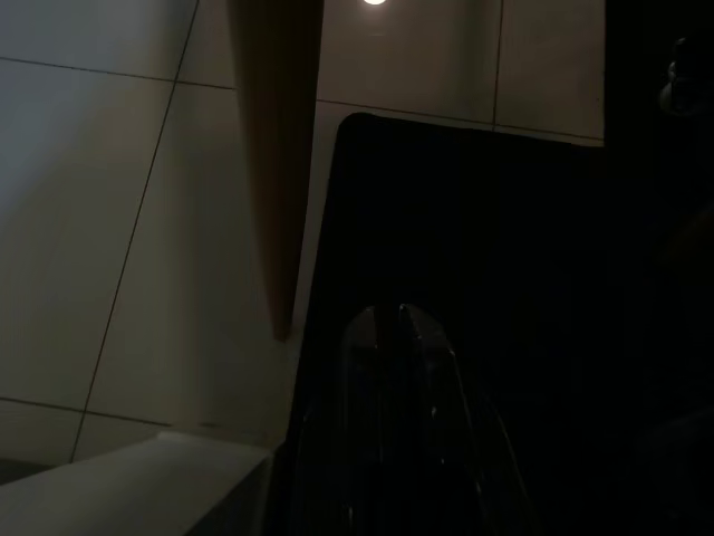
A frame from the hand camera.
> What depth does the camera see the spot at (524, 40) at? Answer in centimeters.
85 centimeters.
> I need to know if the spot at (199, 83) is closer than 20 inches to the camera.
No.
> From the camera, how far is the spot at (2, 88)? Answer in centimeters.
78 centimeters.
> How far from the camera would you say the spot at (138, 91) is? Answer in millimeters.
796 millimeters.
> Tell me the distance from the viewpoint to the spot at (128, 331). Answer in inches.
27 inches.
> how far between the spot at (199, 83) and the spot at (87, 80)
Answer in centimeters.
20 centimeters.
